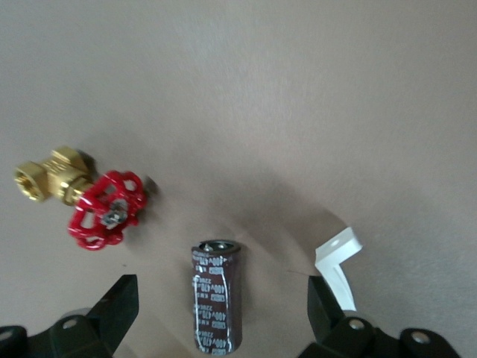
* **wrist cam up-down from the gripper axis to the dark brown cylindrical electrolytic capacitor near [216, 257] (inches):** up: 0.8
